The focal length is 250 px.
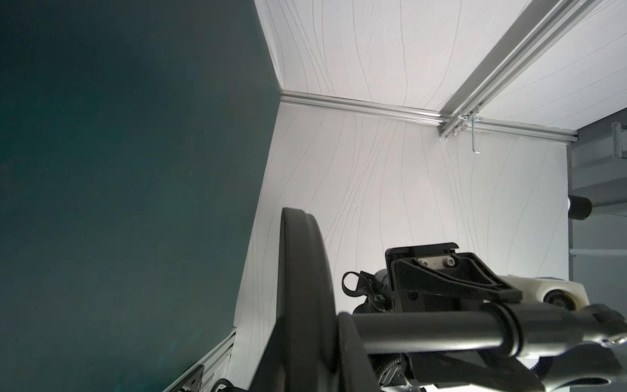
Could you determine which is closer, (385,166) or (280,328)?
(280,328)

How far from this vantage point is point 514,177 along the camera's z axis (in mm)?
811

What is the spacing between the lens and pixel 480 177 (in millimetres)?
819

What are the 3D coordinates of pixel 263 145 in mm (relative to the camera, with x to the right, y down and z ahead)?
(-147, -141, 735)

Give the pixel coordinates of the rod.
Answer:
(431, 329)

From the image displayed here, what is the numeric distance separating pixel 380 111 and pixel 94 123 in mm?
785

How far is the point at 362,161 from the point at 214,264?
1.786 feet

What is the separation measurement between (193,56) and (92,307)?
31.3 cm

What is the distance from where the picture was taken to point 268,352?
7.1 centimetres

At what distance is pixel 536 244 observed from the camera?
766 millimetres

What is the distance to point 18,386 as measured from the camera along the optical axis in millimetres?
206

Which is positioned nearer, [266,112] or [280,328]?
[280,328]

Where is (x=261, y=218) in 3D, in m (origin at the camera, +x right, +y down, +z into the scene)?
(-0.166, 0.065, 0.792)

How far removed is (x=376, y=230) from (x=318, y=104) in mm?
443

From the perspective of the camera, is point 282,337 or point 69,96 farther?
point 69,96

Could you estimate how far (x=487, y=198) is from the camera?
31.58 inches

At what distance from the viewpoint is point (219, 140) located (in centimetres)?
46.7

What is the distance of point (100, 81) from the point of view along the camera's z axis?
22.7cm
